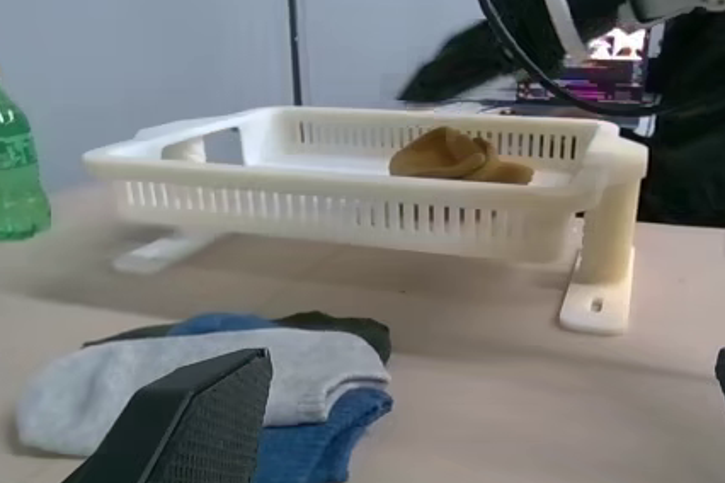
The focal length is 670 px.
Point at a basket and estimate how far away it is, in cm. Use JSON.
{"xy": [349, 199], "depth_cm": 40.9}
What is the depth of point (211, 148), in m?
0.651
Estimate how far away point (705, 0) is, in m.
0.343
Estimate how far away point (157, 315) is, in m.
0.477
